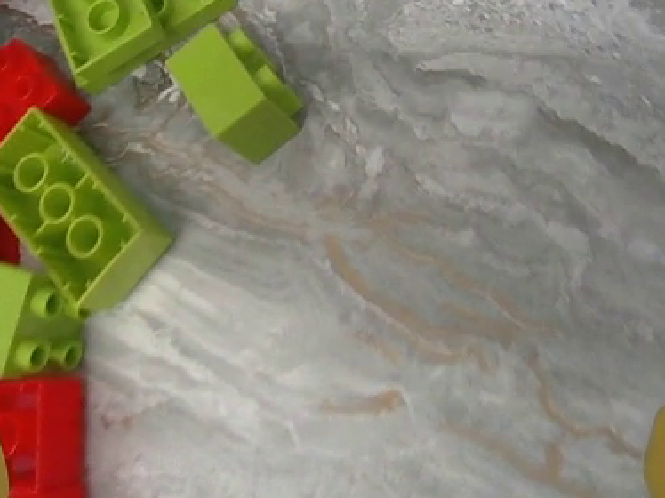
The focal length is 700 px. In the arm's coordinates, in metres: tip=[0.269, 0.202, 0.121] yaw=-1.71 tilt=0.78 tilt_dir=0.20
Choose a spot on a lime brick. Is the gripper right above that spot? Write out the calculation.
Lime brick: pixel (20, 331)
Where the gripper would land: (447, 412)
Gap right in the image ~ -0.120 m
Gap up in the image ~ 0.025 m
Image right, in the arm's axes = (cos(yaw), sin(yaw)) = (cos(-1.71), sin(-1.71)) = (-0.139, -0.990)
Image up, in the arm's axes = (-sin(yaw), cos(yaw)) = (0.990, -0.139)
Move = gap right * image right + gap up * image up = -0.120 * (-0.139, -0.990) + 0.025 * (0.990, -0.139) = (0.041, 0.115) m
Target = tip + move = (0.269, 0.202) + (0.041, 0.115) = (0.310, 0.317) m
Length of the move = sqrt(0.041**2 + 0.115**2) = 0.122 m
Lined up (within 0.02 m)? 0.122 >= 0.02, so no
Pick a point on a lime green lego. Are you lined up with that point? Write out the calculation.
Lime green lego: pixel (68, 207)
Where the gripper would land: (447, 412)
Gap right in the image ~ -0.117 m
Gap up in the image ~ 0.065 m
Image right, in the arm's axes = (cos(yaw), sin(yaw)) = (cos(-1.71), sin(-1.71)) = (-0.139, -0.990)
Image up, in the arm's axes = (-sin(yaw), cos(yaw)) = (0.990, -0.139)
Move = gap right * image right + gap up * image up = -0.117 * (-0.139, -0.990) + 0.065 * (0.990, -0.139) = (0.081, 0.107) m
Target = tip + move = (0.269, 0.202) + (0.081, 0.107) = (0.350, 0.309) m
Length of the move = sqrt(0.081**2 + 0.107**2) = 0.134 m
Lined up (within 0.02 m)? 0.134 >= 0.02, so no
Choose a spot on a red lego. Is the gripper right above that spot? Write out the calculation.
Red lego: pixel (20, 79)
Where the gripper would land: (447, 412)
Gap right in the image ~ -0.133 m
Gap up in the image ~ 0.110 m
Image right, in the arm's axes = (cos(yaw), sin(yaw)) = (cos(-1.71), sin(-1.71)) = (-0.139, -0.990)
Image up, in the arm's axes = (-sin(yaw), cos(yaw)) = (0.990, -0.139)
Move = gap right * image right + gap up * image up = -0.133 * (-0.139, -0.990) + 0.110 * (0.990, -0.139) = (0.127, 0.116) m
Target = tip + move = (0.269, 0.202) + (0.127, 0.116) = (0.396, 0.318) m
Length of the move = sqrt(0.127**2 + 0.116**2) = 0.172 m
Lined up (within 0.02 m)? 0.172 >= 0.02, so no
